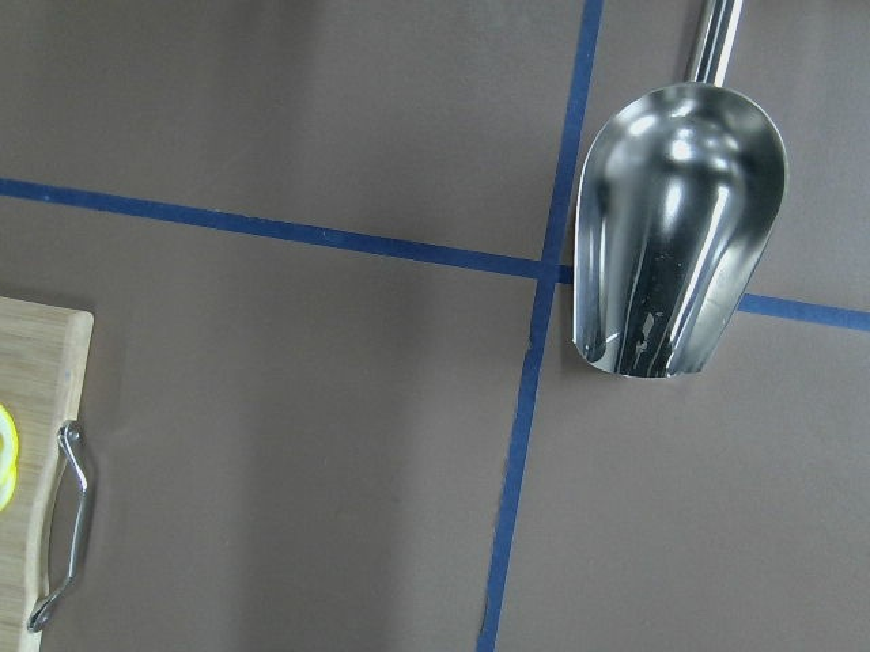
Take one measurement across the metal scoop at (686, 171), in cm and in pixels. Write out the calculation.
Physical span ≈ 18.7 cm
Edges: (612, 372), (732, 48)
Apparent span = √((732 − 612)² + (372 − 48)²) = 346 px
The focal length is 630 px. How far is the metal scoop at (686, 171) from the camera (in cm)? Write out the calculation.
Depth = focal length × physical span / apparent span = 630 × 18.7 / 346 = 34.0 cm
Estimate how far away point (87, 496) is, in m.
0.357
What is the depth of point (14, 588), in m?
0.344
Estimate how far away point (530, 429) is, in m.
0.347
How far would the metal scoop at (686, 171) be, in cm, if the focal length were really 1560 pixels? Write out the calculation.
Depth = focal length × physical span / apparent span = 1560 × 18.7 / 346 = 84.3 cm
